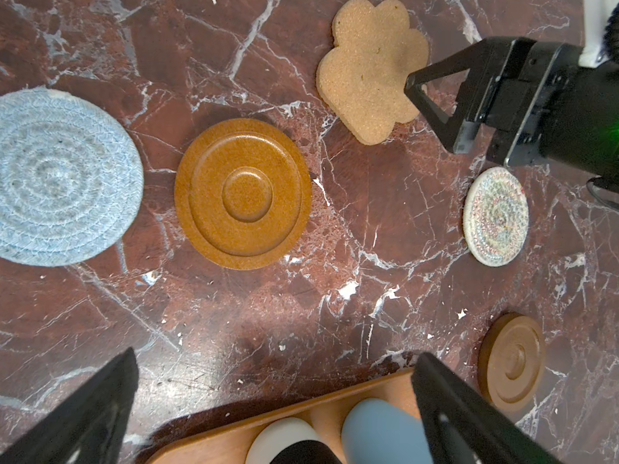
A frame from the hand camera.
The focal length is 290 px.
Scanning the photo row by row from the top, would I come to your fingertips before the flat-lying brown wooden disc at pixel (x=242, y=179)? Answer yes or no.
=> no
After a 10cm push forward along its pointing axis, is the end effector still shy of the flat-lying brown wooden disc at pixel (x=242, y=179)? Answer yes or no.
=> yes
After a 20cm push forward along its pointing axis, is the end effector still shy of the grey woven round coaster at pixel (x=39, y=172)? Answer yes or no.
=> no
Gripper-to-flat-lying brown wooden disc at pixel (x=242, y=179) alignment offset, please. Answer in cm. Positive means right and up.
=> -2.2, 0.2
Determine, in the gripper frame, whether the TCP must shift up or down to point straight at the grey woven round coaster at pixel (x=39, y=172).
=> up
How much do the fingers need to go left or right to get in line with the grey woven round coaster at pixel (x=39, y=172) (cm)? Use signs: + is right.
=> -14.6
